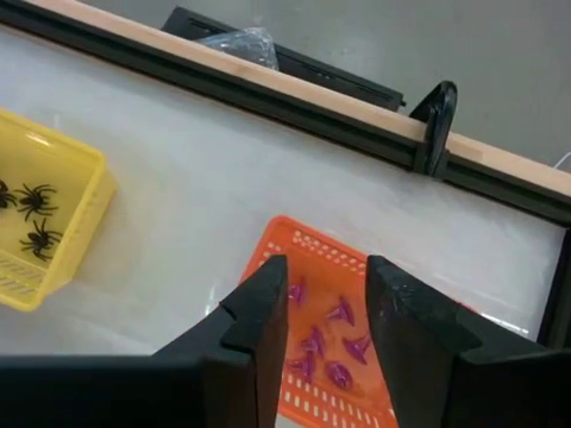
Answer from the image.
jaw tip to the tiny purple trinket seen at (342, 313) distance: 203 mm
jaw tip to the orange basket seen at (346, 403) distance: 222 mm
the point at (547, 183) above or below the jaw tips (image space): above
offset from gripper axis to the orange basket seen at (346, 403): 25 mm to the right; 181 mm down
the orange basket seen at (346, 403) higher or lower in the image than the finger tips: lower
